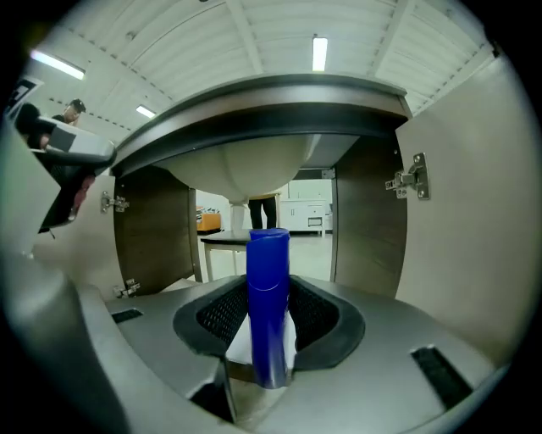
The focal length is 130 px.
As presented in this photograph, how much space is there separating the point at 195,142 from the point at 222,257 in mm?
1516

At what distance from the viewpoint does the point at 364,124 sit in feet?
0.484

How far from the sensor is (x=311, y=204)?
7.904 ft

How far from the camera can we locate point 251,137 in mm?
184

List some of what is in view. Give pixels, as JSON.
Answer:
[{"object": "blue bottle", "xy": [268, 304]}]

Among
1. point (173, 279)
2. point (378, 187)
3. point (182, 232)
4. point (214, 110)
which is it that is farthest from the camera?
point (182, 232)

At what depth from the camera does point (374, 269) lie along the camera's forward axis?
24.7 cm

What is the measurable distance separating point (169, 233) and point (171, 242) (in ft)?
0.144

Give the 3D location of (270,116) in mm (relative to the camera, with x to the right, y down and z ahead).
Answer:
(-2, -146, 163)

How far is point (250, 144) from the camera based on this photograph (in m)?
0.230

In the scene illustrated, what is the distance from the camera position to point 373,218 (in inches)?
10.35

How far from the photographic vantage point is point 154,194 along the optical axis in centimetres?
40.9

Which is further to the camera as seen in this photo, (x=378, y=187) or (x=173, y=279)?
(x=173, y=279)

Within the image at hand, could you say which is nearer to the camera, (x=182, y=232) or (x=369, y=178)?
(x=369, y=178)

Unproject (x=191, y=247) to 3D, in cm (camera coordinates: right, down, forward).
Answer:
(-43.0, 17.8, 61.3)

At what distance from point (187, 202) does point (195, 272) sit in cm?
38.9

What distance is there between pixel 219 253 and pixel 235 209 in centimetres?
142.6

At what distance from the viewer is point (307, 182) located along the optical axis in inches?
117.24
